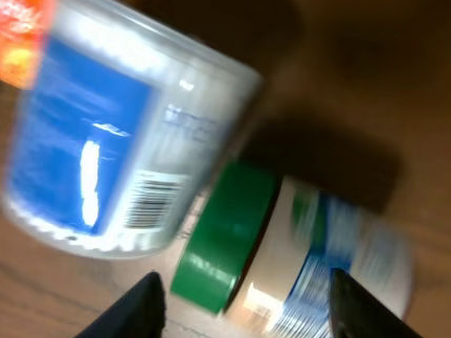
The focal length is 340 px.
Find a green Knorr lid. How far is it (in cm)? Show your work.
Location: (215, 257)
Edges: (194, 302), (255, 168)
Size in pixels = √((255 − 194)² + (302 − 168)²) = 147 px
True size ≈ 5.5 cm
Distance = focal length × true size / size in pixels = 340 × 5.5 / 147 = 12.7 cm
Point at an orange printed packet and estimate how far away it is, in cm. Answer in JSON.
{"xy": [5, 15], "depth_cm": 14.6}
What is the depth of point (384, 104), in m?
0.165
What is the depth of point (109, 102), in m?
0.104
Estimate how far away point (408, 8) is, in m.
0.154
